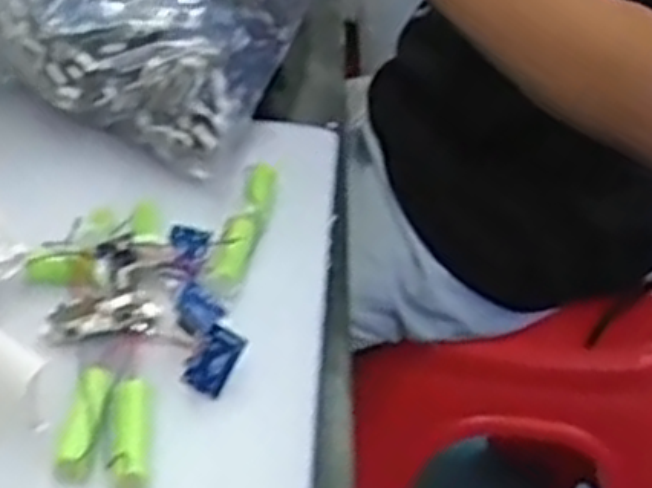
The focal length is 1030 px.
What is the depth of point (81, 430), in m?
0.400
